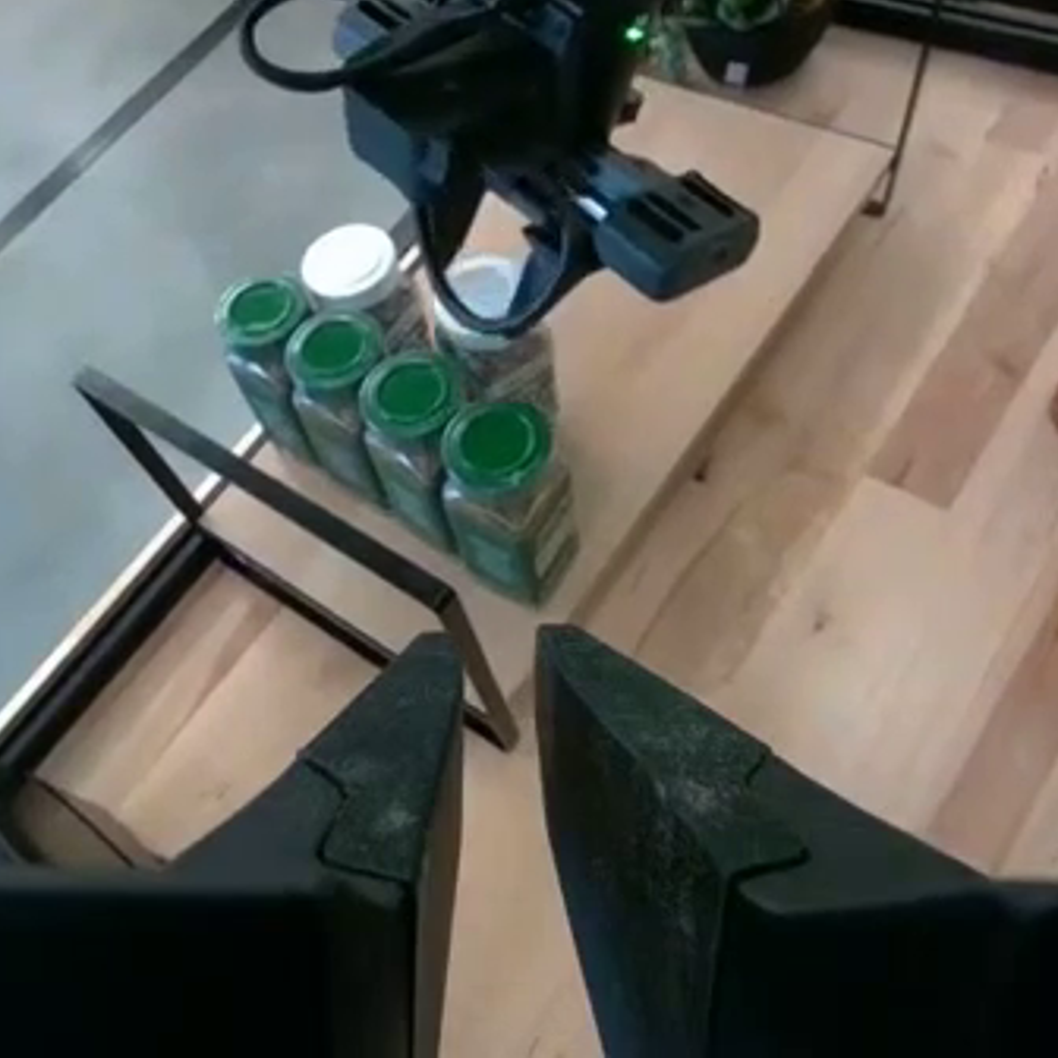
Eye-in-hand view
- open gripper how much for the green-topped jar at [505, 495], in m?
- 0.054 m
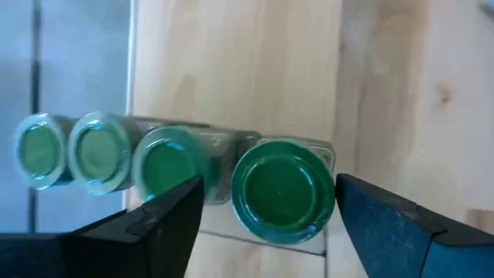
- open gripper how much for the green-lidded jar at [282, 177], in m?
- 0.041 m
